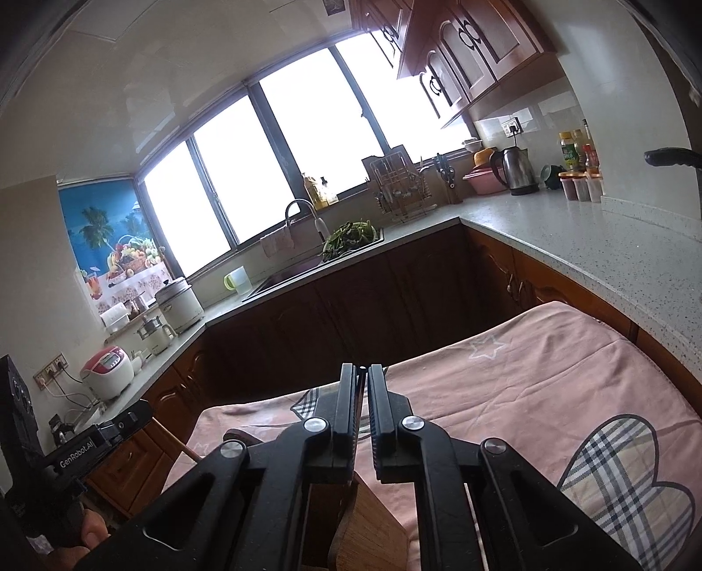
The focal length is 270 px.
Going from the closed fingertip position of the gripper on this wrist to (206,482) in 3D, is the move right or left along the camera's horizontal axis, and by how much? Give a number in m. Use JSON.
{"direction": "left", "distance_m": 0.040}

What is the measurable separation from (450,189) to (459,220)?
41.0 centimetres

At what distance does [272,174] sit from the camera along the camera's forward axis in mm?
1737

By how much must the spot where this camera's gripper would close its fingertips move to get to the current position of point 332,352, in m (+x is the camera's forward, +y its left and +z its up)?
(1.227, 0.126, -0.222)

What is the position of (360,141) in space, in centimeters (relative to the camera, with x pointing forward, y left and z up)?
(161.3, -2.3, 108.4)

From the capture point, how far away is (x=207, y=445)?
0.422 metres

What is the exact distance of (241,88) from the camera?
4.648 ft

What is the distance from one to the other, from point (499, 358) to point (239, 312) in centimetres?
125.4

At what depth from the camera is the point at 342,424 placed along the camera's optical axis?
0.079 meters

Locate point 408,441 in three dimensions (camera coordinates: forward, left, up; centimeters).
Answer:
(7.2, -1.5, -4.2)

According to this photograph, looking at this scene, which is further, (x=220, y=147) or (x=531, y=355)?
(x=220, y=147)

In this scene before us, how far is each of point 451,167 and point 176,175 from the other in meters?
2.113

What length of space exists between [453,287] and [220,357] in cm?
128.9

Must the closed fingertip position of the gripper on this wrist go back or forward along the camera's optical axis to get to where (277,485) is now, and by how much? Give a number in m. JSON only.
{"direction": "back", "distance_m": 0.078}

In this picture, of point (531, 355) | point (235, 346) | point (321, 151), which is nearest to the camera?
point (531, 355)

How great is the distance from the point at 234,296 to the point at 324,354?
0.806m

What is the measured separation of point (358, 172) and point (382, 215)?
411 mm

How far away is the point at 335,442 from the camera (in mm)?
74

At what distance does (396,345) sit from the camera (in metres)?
1.314

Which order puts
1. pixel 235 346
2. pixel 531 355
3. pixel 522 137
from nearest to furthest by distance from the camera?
1. pixel 531 355
2. pixel 522 137
3. pixel 235 346

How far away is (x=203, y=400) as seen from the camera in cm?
114.3

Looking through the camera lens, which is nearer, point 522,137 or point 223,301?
point 522,137

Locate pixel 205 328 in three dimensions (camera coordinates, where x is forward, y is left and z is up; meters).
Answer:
(1.343, 0.846, -0.155)

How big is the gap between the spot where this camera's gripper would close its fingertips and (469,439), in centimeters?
21.7

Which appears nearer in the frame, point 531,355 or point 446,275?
point 531,355

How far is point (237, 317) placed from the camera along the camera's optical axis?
1.315 metres

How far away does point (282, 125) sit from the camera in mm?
1594
